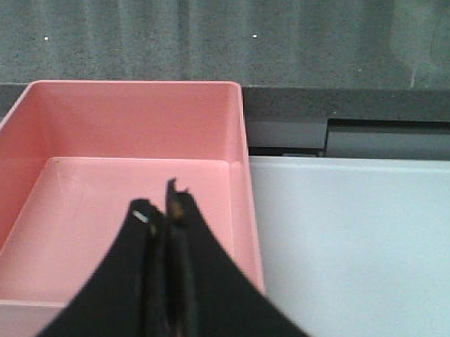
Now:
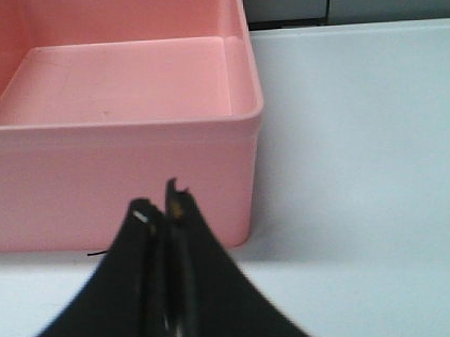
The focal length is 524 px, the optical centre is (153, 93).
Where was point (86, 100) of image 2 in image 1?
[100, 226]
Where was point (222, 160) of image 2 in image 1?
out of view
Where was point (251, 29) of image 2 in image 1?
[253, 156]
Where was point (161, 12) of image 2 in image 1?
[173, 136]
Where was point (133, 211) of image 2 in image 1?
on the gripper
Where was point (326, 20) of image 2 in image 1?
[324, 151]
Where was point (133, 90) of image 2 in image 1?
hidden
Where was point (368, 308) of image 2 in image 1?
out of view
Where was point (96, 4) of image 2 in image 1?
[113, 125]
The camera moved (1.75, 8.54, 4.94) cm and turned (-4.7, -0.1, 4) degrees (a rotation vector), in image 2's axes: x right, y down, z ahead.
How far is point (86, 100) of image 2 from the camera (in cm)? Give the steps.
Match in image 1: (100, 226)
Lens distortion: small
With the camera's turn undone = (100, 226) rotated by (4.7, 0.1, -4) degrees = (110, 184)
Disparity in y = 184 - 100 = 84 px
Pixels from centre = 184 - 93 = 91 px
Depth = (focal length * move down - pixels from centre * move ahead) / disparity = (524 * 8.54 - 91 * 4.94) / 84 = (4474.96 - 449.54) / 84 = 4025.42 / 84 = 47.9 cm
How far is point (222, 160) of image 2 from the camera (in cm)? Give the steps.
Match in image 1: out of view, so can't triangulate
Estimated depth ≈ 28.2 cm
